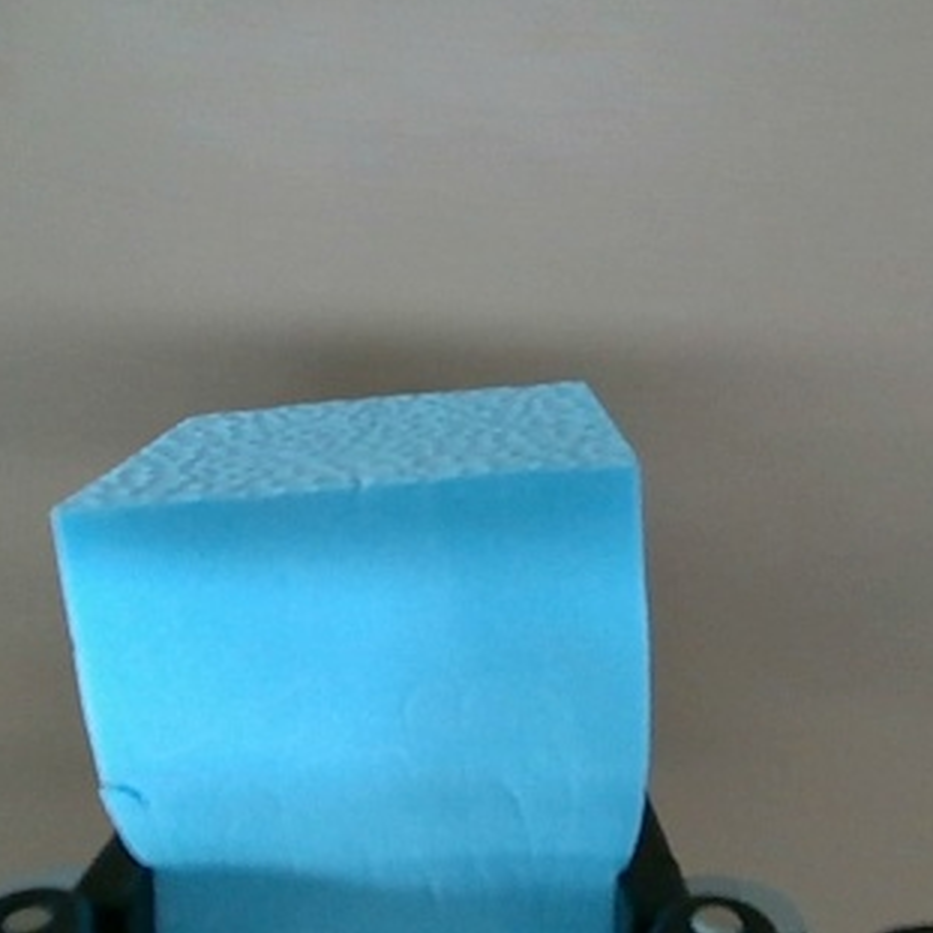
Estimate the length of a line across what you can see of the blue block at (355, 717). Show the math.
Real span ≈ 6.1 cm
Opposite edges: (93, 743), (645, 690)
Span in the image = √((645 - 93)² + (743 - 690)²) = 555 px
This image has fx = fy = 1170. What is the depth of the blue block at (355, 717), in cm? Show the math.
Distance from the camera = focal length × real span / span in the image = 1170 × 6.1 / 555 = 12.9 cm
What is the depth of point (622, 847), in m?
0.131
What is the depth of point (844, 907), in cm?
29.9
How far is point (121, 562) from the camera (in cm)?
12.3
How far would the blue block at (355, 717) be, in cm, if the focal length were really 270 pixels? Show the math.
Distance from the camera = focal length × real span / span in the image = 270 × 6.1 / 555 = 3.0 cm
